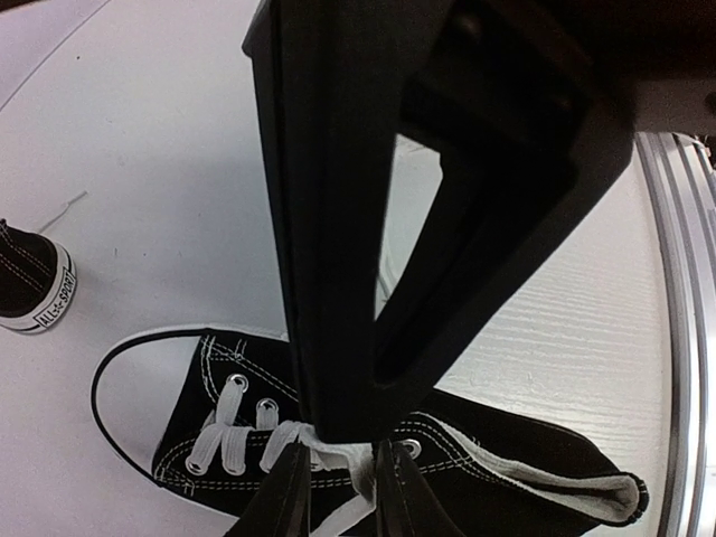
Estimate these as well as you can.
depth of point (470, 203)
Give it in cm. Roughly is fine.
8 centimeters
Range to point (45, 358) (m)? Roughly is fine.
0.19 meters
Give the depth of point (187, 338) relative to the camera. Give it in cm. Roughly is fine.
16 centimeters
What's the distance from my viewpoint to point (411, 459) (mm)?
80 millimeters
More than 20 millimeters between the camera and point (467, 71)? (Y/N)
Y
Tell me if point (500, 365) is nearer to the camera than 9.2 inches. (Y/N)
Y
